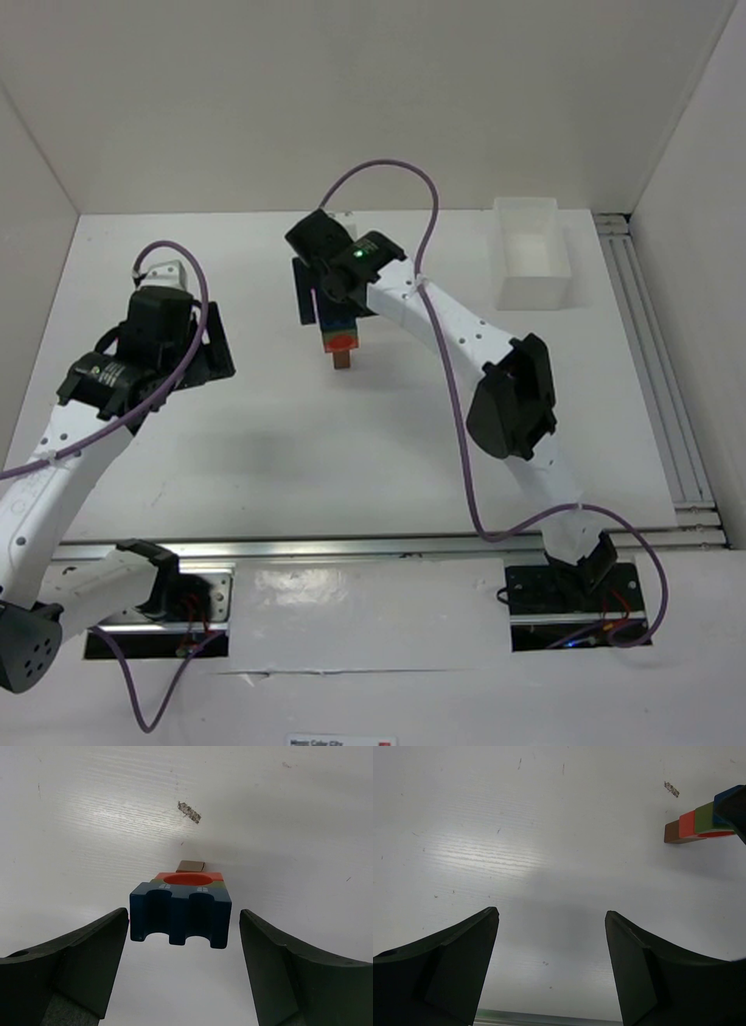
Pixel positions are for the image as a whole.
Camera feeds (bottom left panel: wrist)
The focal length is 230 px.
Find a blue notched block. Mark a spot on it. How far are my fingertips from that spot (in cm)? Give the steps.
Where the fingertips would meet: pixel (182, 913), depth ≈ 14.9 cm
Blue notched block: pixel (180, 914), depth ≈ 13.6 cm
Forward = object depth − fingertip depth = 13.6 − 14.9 = -1.3 cm
Right of the fingertips ≈ -0.1 cm
Down from the fingertips ≈ -0.1 cm
Straight-line distance = √(forward² + right² + down²) = √((-1.3)² + (-0.1)² + (-0.1)²) = 1.3 cm
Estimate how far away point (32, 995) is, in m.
0.062
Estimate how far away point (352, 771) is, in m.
0.243
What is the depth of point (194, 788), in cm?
25.4
